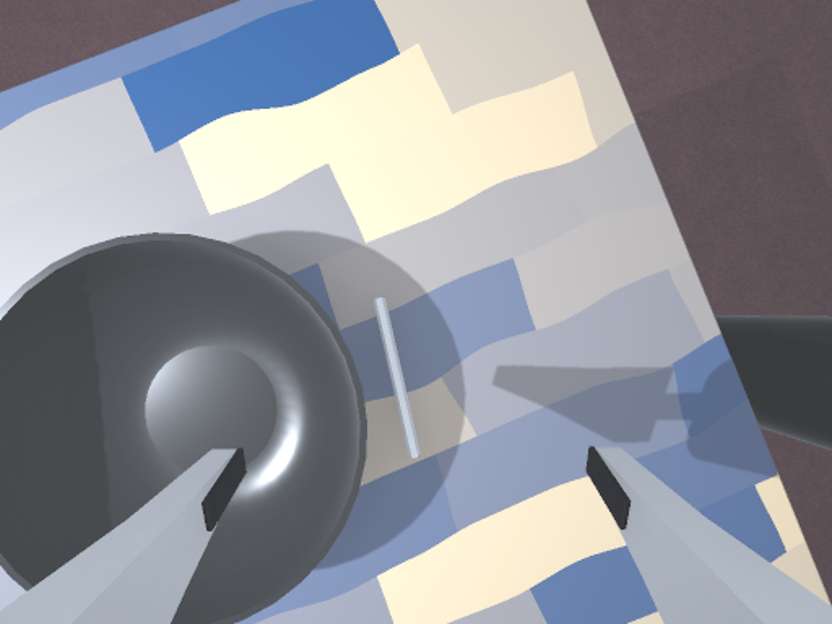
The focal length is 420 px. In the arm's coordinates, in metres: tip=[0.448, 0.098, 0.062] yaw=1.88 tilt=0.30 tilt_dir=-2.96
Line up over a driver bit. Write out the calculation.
Driver bit: pixel (397, 377)
Going straight down, the gripper lands at: (408, 392)
Offset right in the image: about -0.007 m
Offset up in the image: about 0.008 m
Image right, in the arm's axes = (cos(yaw), sin(yaw)) = (cos(1.88), sin(1.88)) = (-0.304, 0.953)
Image up, in the arm's axes = (-sin(yaw), cos(yaw)) = (-0.953, -0.304)
Move = offset right * image right + offset up * image up = -0.007 * (-0.304, 0.953) + 0.008 * (-0.953, -0.304) = (-0.005, -0.009) m
Target = tip + move = (0.448, 0.098) + (-0.005, -0.009) = (0.443, 0.089) m
Distance to move = sqrt((-0.005)^2 + (-0.009)^2) = 0.010 m
Lined up before moving (within 0.02 m)? 0.010 < 0.02, so yes
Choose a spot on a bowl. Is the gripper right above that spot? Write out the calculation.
Bowl: pixel (166, 392)
Going straight down, the gripper lands at: (408, 392)
Offset right in the image: about -0.121 m
Offset up in the image: about 0.003 m
Image right, in the arm's axes = (cos(yaw), sin(yaw)) = (cos(1.88), sin(1.88)) = (-0.304, 0.953)
Image up, in the arm's axes = (-sin(yaw), cos(yaw)) = (-0.953, -0.304)
Move = offset right * image right + offset up * image up = -0.121 * (-0.304, 0.953) + 0.003 * (-0.953, -0.304) = (0.034, -0.116) m
Target = tip + move = (0.448, 0.098) + (0.034, -0.116) = (0.482, -0.018) m
Distance to move = sqrt(0.034^2 + (-0.116)^2) = 0.121 m
Lined up (within 0.02 m)? 0.121 >= 0.02, so no
